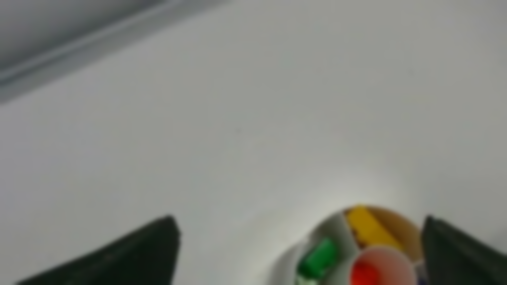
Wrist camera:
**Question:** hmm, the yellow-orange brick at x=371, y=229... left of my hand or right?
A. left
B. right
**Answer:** B. right

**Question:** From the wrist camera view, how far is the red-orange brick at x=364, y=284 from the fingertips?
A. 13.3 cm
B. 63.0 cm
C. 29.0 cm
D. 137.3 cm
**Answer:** C. 29.0 cm

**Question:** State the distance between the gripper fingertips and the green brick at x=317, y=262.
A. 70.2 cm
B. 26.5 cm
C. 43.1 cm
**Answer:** B. 26.5 cm

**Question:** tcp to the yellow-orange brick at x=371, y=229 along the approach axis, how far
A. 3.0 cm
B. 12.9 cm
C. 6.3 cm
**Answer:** B. 12.9 cm

